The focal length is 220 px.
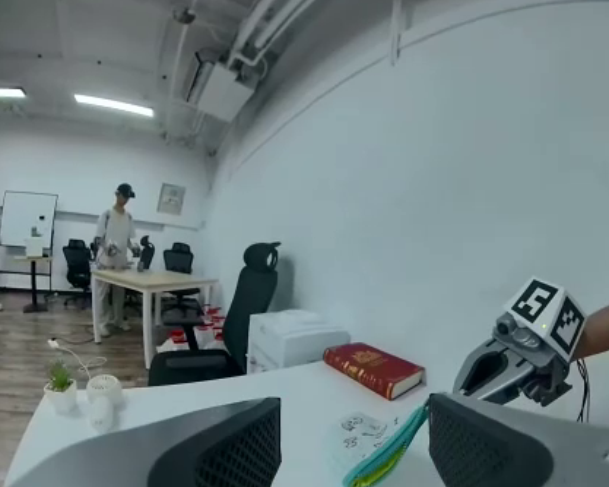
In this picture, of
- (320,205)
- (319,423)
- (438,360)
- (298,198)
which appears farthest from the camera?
(298,198)

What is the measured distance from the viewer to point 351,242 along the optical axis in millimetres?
900

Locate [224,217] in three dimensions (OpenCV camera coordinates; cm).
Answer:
(-104.0, -35.2, 294.7)

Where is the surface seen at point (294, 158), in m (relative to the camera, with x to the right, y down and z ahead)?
(-0.079, -0.567, 1.505)

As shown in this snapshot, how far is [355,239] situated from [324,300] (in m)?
0.316

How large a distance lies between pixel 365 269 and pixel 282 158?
1204 millimetres

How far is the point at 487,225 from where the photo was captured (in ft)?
1.531

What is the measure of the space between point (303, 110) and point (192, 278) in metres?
2.028

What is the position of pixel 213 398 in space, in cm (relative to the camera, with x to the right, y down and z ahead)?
(-21.6, 32.4, 41.3)

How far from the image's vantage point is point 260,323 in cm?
79.9

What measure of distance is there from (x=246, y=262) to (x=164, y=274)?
1872 mm

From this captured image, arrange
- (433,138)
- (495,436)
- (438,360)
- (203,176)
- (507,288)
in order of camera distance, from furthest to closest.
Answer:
1. (203,176)
2. (433,138)
3. (438,360)
4. (507,288)
5. (495,436)

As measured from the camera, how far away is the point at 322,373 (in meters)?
0.572

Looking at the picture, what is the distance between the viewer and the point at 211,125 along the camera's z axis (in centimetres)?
366.7

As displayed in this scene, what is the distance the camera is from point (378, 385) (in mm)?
461

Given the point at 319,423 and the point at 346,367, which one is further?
the point at 346,367

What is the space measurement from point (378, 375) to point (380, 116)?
1004mm

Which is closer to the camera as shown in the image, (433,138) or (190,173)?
(433,138)

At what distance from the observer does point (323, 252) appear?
1.047 m

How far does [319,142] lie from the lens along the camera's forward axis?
1281mm

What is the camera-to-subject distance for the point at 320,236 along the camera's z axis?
109.2 centimetres

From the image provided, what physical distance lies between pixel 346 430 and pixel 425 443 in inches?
6.70

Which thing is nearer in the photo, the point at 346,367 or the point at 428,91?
the point at 346,367
